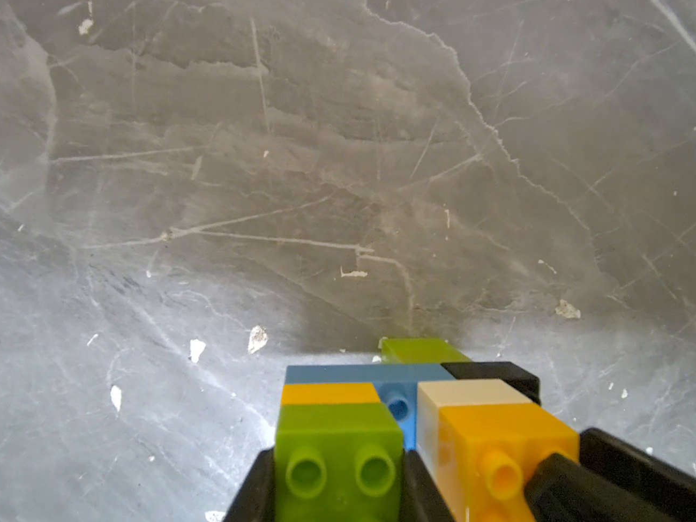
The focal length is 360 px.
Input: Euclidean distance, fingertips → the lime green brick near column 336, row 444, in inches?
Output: I estimate 0.6 inches.
